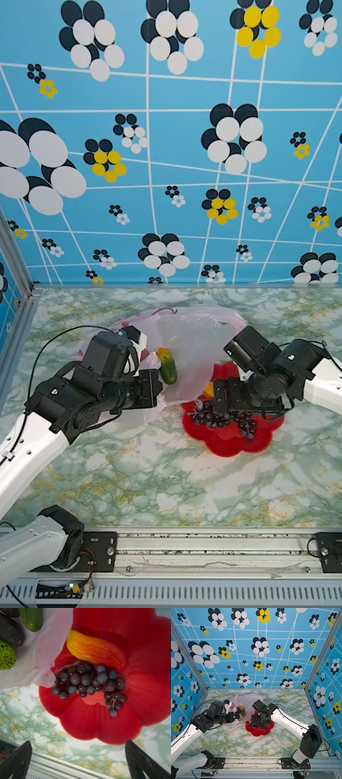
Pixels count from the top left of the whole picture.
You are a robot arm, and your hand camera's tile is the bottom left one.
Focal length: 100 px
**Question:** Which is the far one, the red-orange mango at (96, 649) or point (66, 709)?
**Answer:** Point (66, 709) is deeper.

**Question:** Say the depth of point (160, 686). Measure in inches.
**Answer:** Around 6.8 in.

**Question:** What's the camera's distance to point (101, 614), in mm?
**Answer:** I'd estimate 164 mm.

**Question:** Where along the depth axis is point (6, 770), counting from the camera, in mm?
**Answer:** I'd say 57 mm.

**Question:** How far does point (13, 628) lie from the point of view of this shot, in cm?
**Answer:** I'd estimate 18.8 cm.

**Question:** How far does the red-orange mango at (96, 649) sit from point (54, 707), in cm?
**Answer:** roughly 14.1 cm

